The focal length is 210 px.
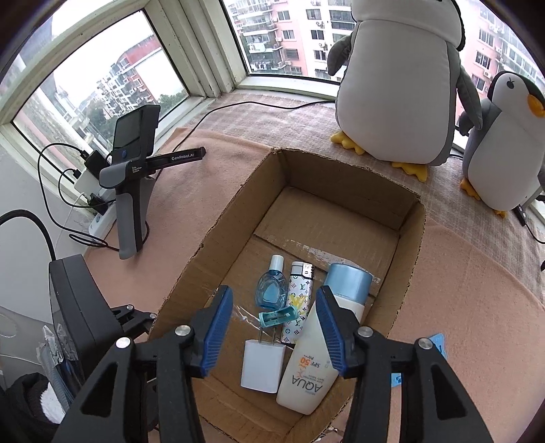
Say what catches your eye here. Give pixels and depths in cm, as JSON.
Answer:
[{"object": "patterned tube", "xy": [298, 300], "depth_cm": 19.6}]

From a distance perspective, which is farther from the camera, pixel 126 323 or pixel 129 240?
pixel 129 240

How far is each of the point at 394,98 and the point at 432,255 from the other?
0.611ft

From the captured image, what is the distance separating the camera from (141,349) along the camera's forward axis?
6.3cm

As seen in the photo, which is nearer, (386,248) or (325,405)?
(325,405)

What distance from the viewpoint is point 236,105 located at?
402 millimetres

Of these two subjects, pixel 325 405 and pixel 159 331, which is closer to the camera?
pixel 325 405

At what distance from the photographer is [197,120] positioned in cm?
41.1

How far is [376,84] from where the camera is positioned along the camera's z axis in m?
0.173

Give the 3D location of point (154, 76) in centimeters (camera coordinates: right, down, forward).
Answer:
(-28.2, -37.8, 32.8)

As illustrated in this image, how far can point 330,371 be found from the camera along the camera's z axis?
14.7 centimetres

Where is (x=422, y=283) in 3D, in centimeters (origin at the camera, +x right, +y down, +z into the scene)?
(16.4, 5.2, 18.5)

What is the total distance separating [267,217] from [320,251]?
0.245 feet

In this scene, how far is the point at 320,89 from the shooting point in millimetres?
339

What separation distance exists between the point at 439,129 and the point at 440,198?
97 millimetres

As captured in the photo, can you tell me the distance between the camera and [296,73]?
0.363 metres

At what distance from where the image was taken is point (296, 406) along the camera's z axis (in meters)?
0.142

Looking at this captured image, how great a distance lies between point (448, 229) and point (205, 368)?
0.286 meters
